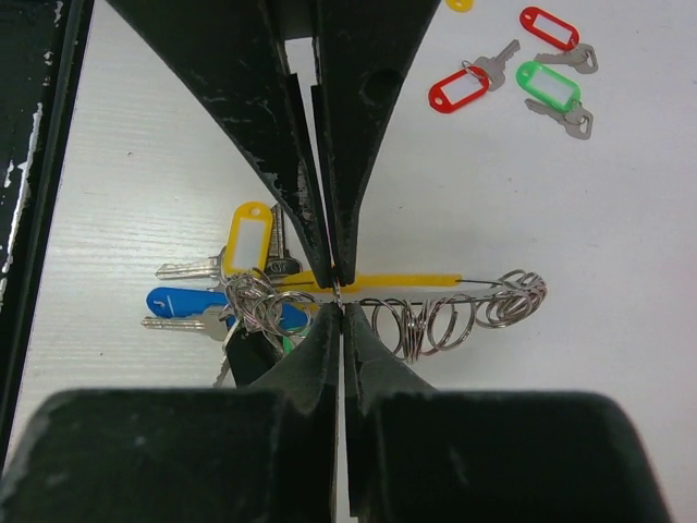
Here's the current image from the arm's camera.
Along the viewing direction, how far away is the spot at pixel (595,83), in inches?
12.3
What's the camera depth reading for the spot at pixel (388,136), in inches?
10.6
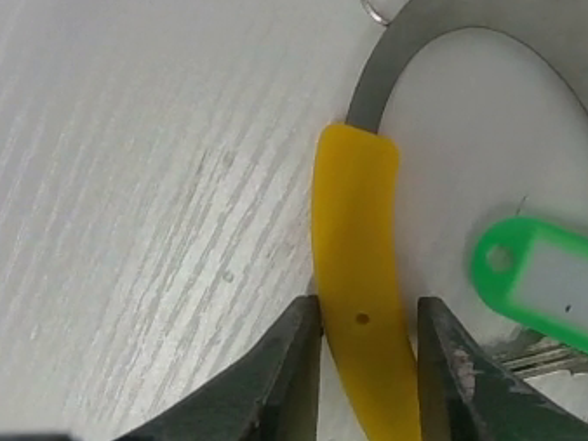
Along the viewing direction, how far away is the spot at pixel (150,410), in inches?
6.1
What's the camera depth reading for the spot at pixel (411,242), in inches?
5.5
